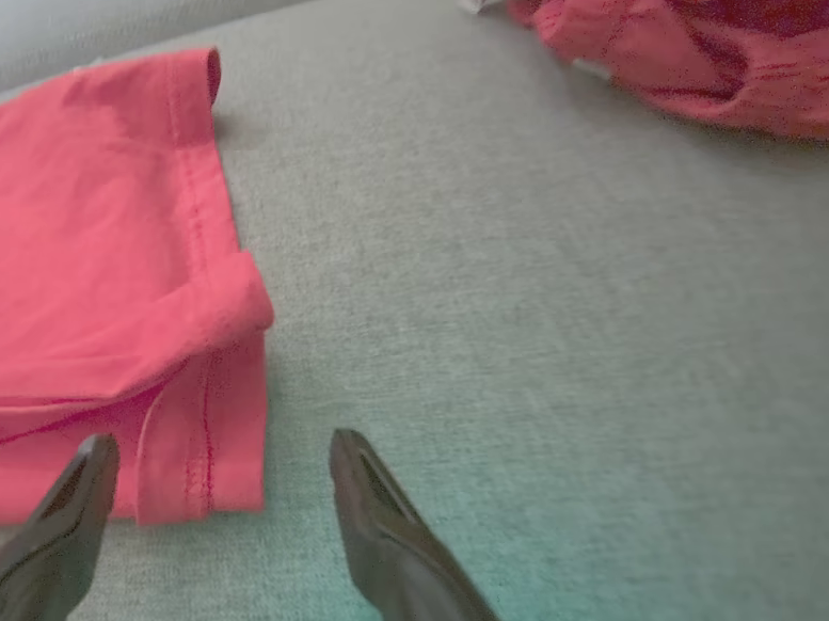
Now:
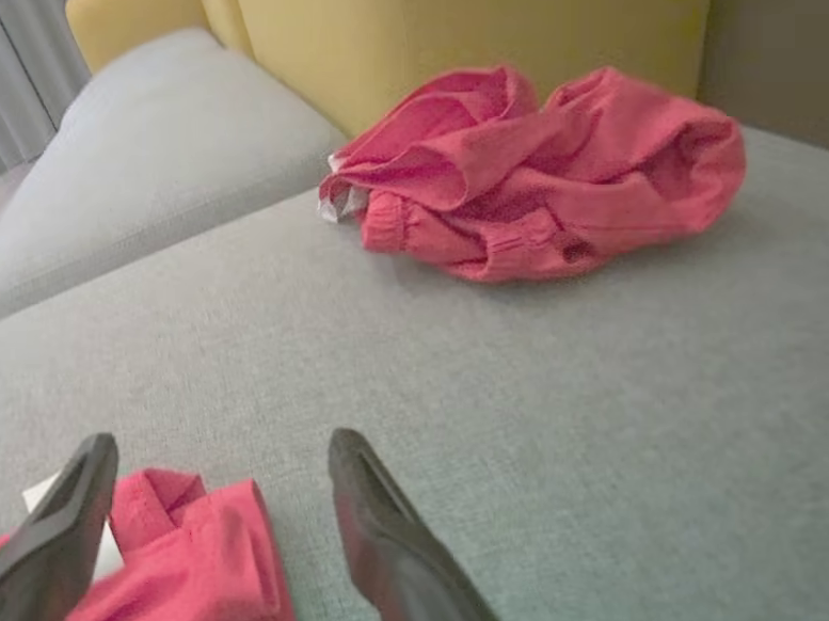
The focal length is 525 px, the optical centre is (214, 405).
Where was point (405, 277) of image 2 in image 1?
[584, 102]
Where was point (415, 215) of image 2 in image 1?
[643, 1]
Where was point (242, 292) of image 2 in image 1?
[340, 90]
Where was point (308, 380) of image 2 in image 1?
[438, 224]
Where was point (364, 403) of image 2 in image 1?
[522, 269]
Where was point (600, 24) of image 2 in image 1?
out of view
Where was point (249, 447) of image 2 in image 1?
[347, 305]
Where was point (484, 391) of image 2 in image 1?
[700, 279]
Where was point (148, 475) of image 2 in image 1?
[219, 325]
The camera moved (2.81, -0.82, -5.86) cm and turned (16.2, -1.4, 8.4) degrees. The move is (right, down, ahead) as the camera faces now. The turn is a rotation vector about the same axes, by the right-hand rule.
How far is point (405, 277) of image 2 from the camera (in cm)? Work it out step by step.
Match in image 1: (584, 102)
Lens distortion: too large to triangulate
Depth ~ 26.7 cm
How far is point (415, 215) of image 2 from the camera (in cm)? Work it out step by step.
Match in image 1: (643, 1)
Lens distortion: too large to triangulate
Depth ~ 23.9 cm
